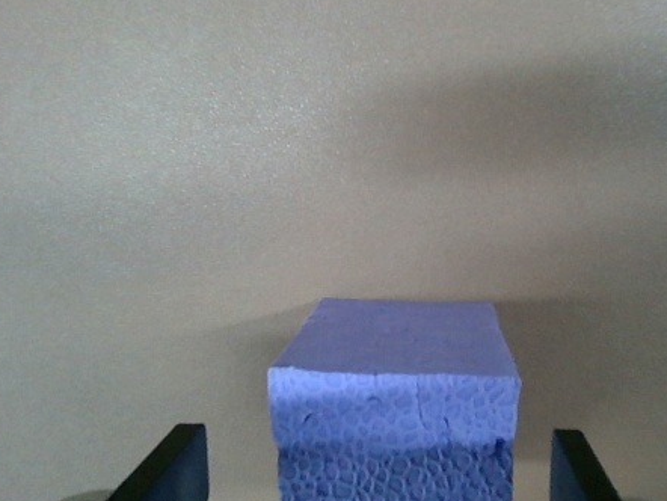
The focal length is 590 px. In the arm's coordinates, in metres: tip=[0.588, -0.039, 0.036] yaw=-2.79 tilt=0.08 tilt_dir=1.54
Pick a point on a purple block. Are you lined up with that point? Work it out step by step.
Purple block: at (393, 396)
Going straight down, the gripper lands at: (379, 458)
Error right in the image ~ 0.006 m
Error up in the image ~ 0.027 m
Image right, in the arm's axes = (cos(yaw), sin(yaw)) = (cos(-2.79), sin(-2.79)) = (-0.939, -0.344)
Image up, in the arm's axes = (-sin(yaw), cos(yaw)) = (0.344, -0.939)
Move = error right * image right + error up * image up = 0.006 * (-0.939, -0.344) + 0.027 * (0.344, -0.939) = (0.004, -0.027) m
Goal = tip + move = (0.588, -0.039) + (0.004, -0.027) = (0.592, -0.066) m
Distance to move = sqrt(0.004**2 + (-0.027)**2) = 0.027 m
Lined up (within 0.02 m)? 0.027 >= 0.02, so no
